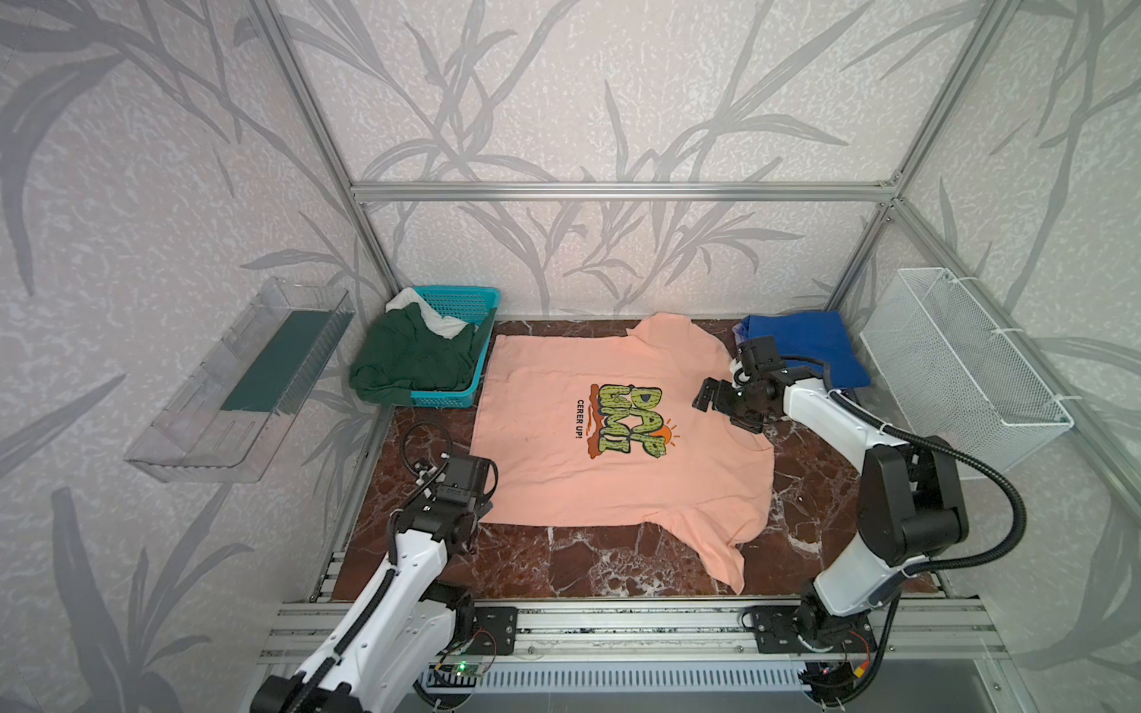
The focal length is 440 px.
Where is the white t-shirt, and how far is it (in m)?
(448, 327), 1.210 m
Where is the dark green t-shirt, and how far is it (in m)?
(396, 356), 1.058 m
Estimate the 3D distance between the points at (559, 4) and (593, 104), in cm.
16.5
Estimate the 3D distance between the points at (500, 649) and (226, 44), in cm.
105.4
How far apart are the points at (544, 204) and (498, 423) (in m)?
0.523
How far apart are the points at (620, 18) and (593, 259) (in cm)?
51.6
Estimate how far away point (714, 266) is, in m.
1.166
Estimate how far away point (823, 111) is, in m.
0.873
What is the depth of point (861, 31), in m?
0.771
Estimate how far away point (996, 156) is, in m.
0.759
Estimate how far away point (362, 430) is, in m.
1.052
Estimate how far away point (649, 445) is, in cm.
98.9
